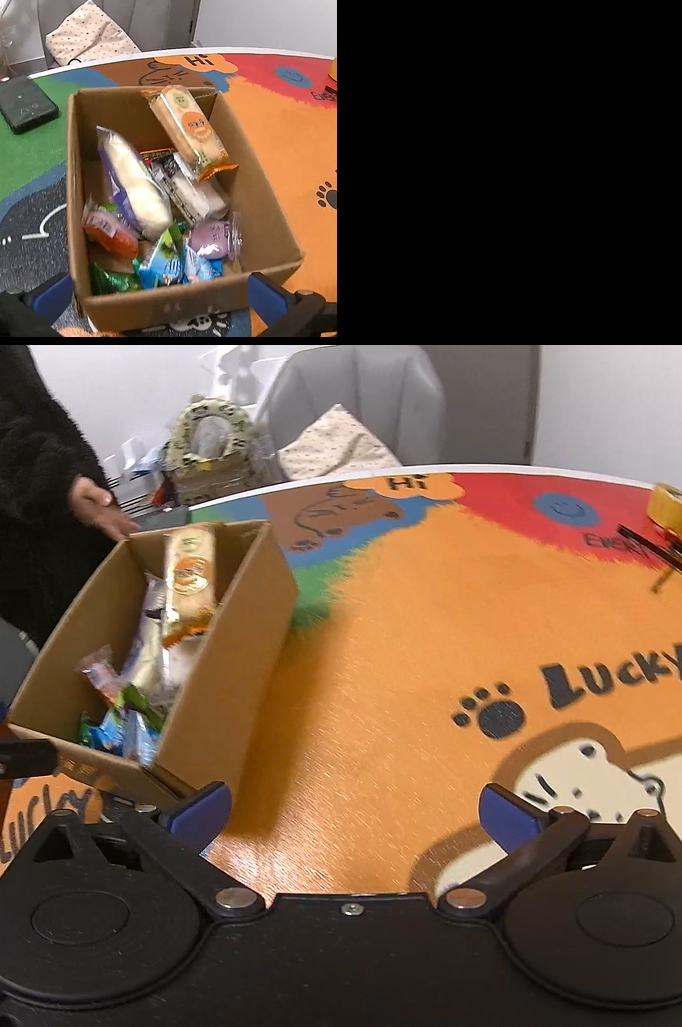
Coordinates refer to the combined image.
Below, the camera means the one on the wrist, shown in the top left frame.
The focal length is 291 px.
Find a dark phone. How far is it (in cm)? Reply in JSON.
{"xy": [23, 104], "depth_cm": 38.5}
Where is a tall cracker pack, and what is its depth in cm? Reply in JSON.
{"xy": [189, 127], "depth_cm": 24.4}
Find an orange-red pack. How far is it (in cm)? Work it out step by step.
Pixel: (109, 233)
Endpoints: (100, 245), (118, 220)
Apparent span = √((118 − 100)² + (245 − 220)²) = 31 px
Actual span ≈ 2.6 cm
Depth = focal length × actual span / apparent span = 291 × 2.6 / 31 = 24.4 cm
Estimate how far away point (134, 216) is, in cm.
24.9
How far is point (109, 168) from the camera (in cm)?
27.5
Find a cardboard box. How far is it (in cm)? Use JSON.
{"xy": [187, 305], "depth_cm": 18.8}
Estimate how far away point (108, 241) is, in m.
0.236
